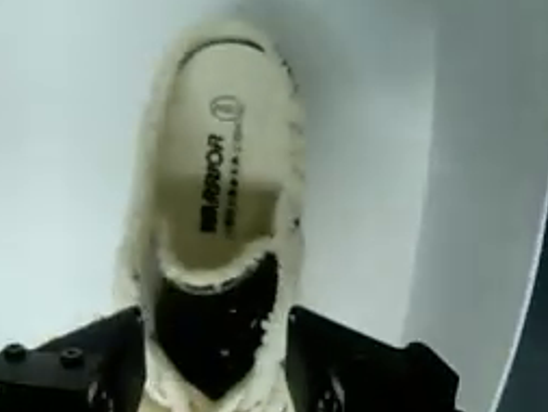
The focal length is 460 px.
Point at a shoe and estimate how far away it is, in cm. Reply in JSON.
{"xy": [213, 235], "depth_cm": 23.9}
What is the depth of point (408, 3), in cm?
23.0
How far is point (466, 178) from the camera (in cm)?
17.0
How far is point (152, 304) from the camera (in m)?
0.191
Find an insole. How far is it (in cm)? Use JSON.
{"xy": [228, 144], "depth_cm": 22.9}
